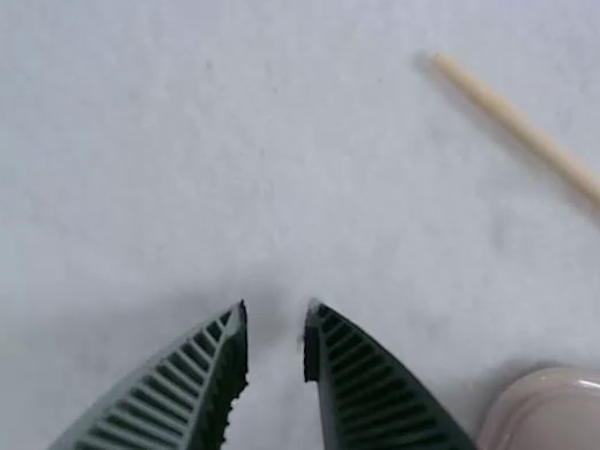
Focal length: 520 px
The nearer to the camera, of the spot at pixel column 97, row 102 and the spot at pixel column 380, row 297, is the spot at pixel column 97, row 102.
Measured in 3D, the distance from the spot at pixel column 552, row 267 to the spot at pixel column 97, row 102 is 13.3cm.
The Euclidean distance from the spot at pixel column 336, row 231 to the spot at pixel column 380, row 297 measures 2.4cm.
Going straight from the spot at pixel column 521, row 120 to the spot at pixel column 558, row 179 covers 2.0cm.
